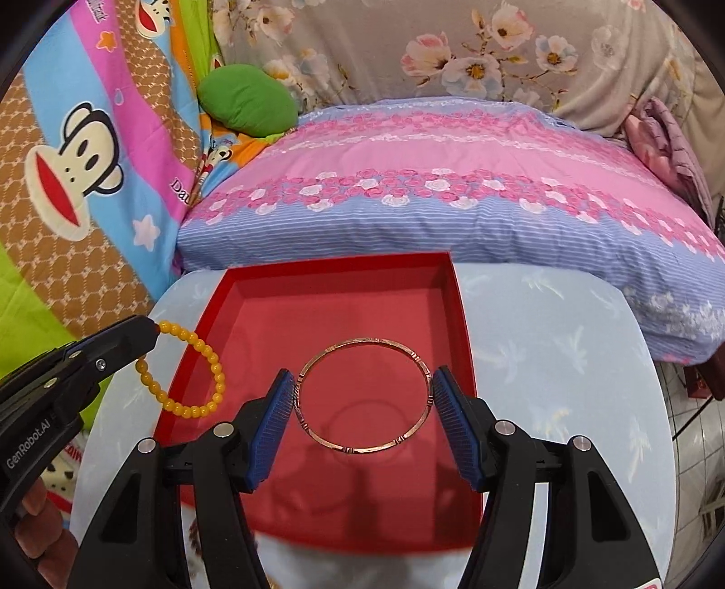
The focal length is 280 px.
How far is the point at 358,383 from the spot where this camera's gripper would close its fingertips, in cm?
10.5

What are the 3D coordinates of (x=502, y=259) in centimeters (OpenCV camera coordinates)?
(17.4, -5.7, 32.0)

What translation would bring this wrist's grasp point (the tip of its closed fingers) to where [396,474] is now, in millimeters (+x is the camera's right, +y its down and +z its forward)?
(22, 84, 44)

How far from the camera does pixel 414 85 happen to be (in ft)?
2.504

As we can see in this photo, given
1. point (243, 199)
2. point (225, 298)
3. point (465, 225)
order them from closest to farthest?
point (225, 298), point (465, 225), point (243, 199)

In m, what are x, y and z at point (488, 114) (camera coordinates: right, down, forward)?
(0.386, -0.593, 0.662)

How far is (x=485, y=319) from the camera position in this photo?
0.251 meters

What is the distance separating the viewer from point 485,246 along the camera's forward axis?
31.8cm

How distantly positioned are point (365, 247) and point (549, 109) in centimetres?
99.3

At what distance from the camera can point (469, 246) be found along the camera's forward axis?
32.2 centimetres

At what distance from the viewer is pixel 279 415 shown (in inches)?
3.76

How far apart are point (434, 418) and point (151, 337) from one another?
196 millimetres

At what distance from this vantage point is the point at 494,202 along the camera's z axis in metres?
0.326

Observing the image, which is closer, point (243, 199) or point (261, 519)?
point (261, 519)

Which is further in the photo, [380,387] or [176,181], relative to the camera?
[176,181]

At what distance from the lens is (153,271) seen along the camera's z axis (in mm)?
360

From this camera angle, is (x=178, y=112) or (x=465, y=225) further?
(x=178, y=112)

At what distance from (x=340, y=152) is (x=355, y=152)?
3.9 cm

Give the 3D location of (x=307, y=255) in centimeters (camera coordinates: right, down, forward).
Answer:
(-7.9, -7.0, 38.6)

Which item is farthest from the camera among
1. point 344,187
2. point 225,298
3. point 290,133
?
point 290,133

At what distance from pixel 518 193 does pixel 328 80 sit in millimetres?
864

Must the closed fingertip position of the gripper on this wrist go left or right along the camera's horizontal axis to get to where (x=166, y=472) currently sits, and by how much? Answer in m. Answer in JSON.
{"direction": "left", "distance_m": 0.060}

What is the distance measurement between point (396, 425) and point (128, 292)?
0.405 metres

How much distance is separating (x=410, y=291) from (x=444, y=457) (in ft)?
0.550

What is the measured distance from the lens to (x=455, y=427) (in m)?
0.085

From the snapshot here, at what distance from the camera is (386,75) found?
2.449 ft

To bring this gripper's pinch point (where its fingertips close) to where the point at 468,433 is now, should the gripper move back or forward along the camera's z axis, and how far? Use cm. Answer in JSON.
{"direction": "back", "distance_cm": 5.5}
